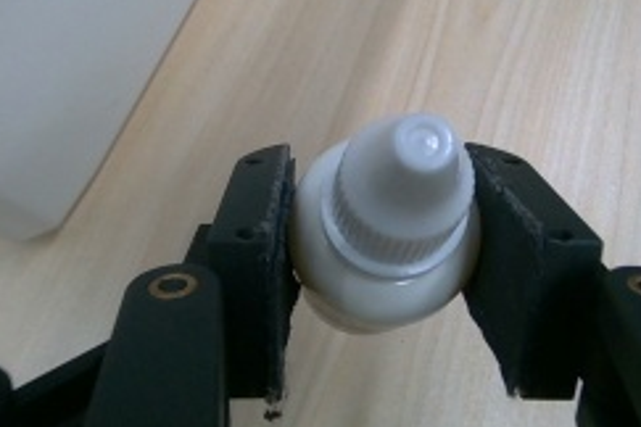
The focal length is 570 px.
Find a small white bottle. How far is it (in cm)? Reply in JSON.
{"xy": [383, 246], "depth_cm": 8.1}
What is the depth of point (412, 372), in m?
0.165
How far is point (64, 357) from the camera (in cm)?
16.3
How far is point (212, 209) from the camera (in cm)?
18.0
